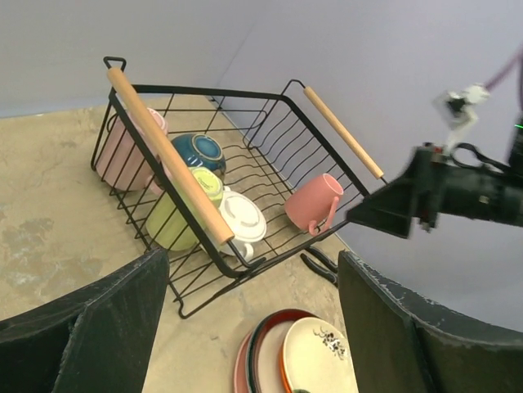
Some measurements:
Teleop here, how wide is the mug at [311, 204] so I can set the jaws? Roughly is fine.
Somewhere near 5 inches.
I need to know which of the teal bowl at [198, 149] and the mug at [311, 204] is farther from the camera.
That would be the mug.
If I drew a straight line from the dish rack at [278, 151] to the mug at [311, 204], how long would it be? Roughly is fine.
Straight line: 9 inches.
